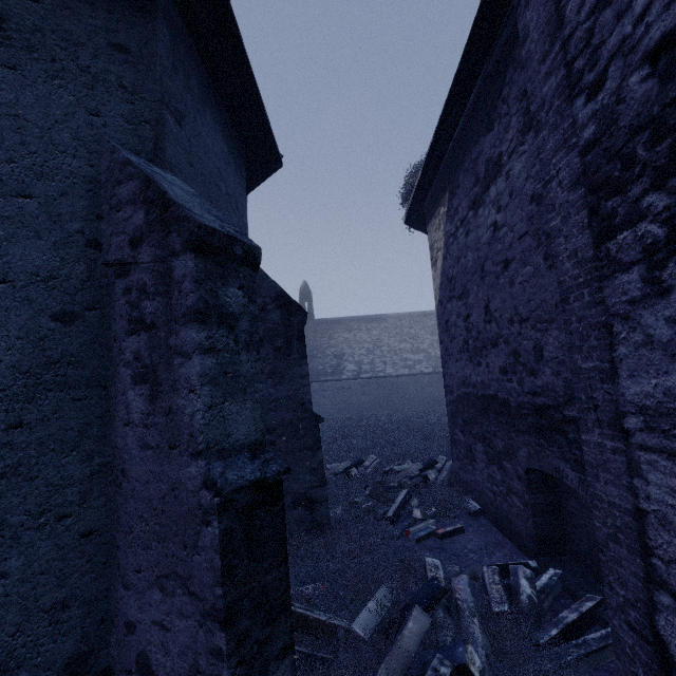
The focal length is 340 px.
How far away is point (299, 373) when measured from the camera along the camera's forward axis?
5.84 m

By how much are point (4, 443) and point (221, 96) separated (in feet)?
17.6

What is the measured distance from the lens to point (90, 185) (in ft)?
9.71

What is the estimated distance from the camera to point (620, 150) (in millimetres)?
2023

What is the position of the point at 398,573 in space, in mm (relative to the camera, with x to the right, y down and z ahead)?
(769, 2977, 4281)

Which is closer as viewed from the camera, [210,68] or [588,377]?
[588,377]

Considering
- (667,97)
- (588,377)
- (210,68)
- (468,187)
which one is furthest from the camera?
(468,187)

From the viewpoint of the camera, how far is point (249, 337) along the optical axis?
9.35 ft

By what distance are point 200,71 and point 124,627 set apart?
20.2 feet

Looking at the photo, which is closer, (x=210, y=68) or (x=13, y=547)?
(x=13, y=547)

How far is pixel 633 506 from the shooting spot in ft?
6.98

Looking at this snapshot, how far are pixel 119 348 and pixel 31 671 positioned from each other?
2.30 meters

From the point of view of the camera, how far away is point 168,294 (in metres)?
2.58

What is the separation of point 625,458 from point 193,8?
20.1ft

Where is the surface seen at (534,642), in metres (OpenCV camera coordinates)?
(1.82, 2.82, 3.12)

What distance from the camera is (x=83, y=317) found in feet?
9.20

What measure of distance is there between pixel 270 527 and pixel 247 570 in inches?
11.8

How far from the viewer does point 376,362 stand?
94.0ft

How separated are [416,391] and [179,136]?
25.7 meters

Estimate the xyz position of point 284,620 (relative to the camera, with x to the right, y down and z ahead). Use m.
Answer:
(-0.39, 2.08, 2.49)

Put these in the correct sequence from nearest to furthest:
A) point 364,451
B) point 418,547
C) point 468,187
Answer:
point 418,547 < point 468,187 < point 364,451

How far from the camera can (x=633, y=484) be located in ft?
6.94

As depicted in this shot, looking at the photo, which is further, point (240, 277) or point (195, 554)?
point (240, 277)
